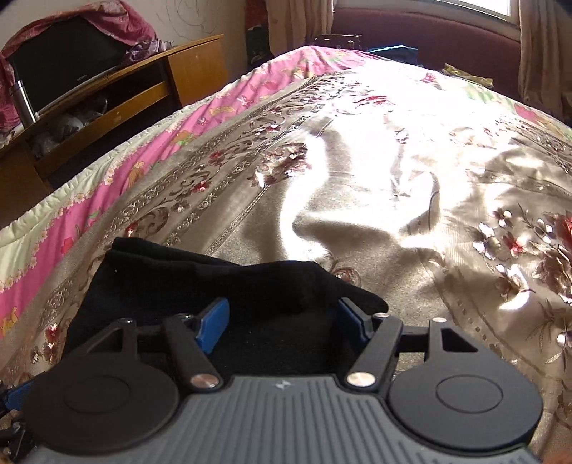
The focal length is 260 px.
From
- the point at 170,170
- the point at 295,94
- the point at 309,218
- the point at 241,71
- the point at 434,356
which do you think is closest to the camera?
the point at 434,356

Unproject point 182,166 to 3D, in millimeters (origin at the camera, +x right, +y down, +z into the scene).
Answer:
(-149, -113, 373)

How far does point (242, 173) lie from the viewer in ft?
1.057

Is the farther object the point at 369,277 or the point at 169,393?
the point at 369,277

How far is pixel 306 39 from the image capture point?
4.943 feet

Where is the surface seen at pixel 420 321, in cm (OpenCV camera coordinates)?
(10.4, 6.0, 17.3)

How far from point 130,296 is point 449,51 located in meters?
2.016

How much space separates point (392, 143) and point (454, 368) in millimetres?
356

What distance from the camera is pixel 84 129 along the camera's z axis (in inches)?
26.21

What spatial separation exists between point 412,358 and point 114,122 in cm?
104.5

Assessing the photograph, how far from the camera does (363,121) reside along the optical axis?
399mm

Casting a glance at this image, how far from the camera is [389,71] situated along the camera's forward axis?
641 millimetres

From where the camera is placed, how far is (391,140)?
0.349m

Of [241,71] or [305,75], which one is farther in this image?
[241,71]

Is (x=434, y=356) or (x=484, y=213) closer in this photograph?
(x=434, y=356)

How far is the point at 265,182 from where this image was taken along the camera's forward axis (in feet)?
0.993

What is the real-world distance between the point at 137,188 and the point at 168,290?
249mm

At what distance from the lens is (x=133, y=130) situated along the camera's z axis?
851 millimetres

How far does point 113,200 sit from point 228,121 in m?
0.262

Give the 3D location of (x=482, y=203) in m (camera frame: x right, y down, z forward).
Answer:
(0.238, -0.043, 0.247)

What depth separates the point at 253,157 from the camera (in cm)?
34.2

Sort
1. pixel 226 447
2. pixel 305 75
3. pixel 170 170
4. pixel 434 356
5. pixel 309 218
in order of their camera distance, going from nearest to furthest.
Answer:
pixel 226 447
pixel 434 356
pixel 309 218
pixel 170 170
pixel 305 75

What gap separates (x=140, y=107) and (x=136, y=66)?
17.2 cm
